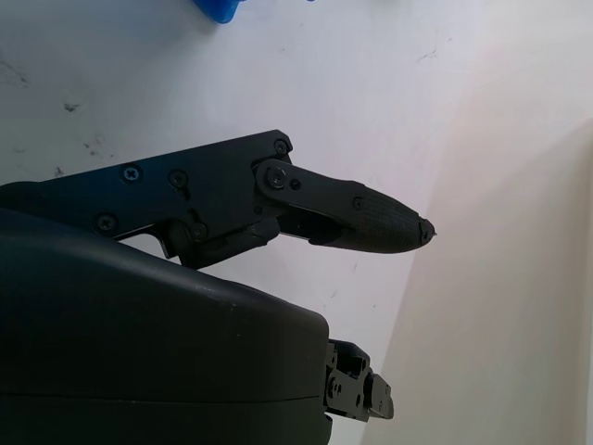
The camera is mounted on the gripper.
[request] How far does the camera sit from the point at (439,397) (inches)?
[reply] 20.3in
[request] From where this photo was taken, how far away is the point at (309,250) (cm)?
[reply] 33.6cm
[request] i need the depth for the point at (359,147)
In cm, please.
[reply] 37.4cm
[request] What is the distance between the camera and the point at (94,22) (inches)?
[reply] 6.7in
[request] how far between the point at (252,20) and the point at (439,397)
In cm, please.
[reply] 52.4cm
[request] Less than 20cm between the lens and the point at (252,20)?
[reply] No
